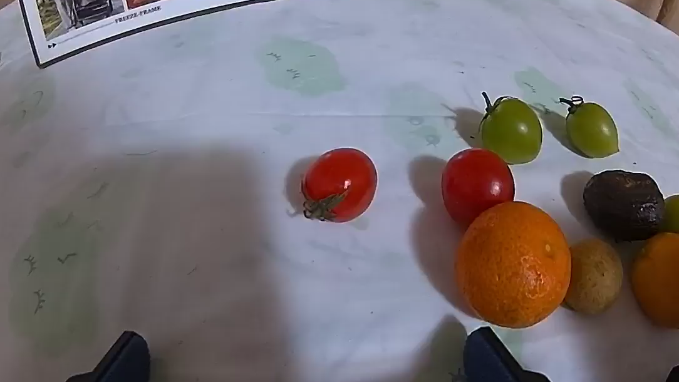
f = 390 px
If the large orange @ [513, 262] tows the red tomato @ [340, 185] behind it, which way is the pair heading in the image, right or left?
right
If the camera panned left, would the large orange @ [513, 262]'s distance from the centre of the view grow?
yes
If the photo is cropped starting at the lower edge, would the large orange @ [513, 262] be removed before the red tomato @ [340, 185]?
yes
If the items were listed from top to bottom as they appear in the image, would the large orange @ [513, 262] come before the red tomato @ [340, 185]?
no
